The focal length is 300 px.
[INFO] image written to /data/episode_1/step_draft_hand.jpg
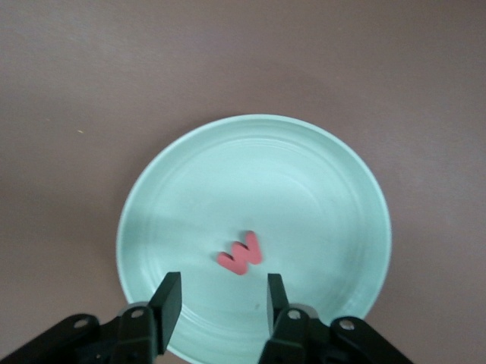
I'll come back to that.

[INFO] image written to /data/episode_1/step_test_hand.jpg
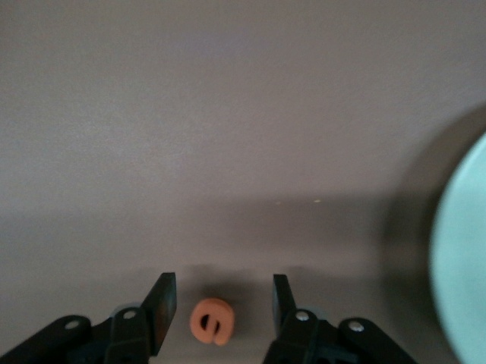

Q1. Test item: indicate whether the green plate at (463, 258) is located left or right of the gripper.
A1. That's right.

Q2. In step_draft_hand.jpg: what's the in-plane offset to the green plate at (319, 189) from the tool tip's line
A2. 69 mm right and 47 mm up in the gripper's own frame.

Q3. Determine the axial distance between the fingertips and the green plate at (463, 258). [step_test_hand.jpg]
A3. Estimated 6 mm.

